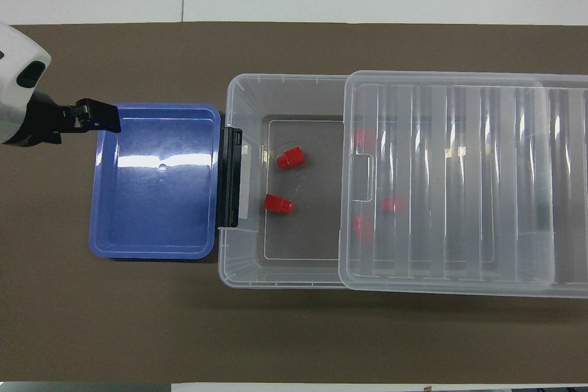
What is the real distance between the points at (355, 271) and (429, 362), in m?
0.312
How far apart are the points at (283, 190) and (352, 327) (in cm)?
32.9
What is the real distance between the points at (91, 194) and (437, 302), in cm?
77.8
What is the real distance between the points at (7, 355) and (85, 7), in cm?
78.8
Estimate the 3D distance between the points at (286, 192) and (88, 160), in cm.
44.7
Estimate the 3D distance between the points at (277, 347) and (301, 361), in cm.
5.8
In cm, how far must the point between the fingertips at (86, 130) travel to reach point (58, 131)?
9.2
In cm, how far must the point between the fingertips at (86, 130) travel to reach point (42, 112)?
13.9
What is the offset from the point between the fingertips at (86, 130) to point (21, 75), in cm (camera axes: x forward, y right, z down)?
-18.8, 5.9, -2.8
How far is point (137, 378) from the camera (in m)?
0.807
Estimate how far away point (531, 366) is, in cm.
81.3
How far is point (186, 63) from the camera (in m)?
0.887
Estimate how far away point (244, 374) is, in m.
0.813
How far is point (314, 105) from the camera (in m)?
0.878
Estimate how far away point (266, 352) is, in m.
0.815
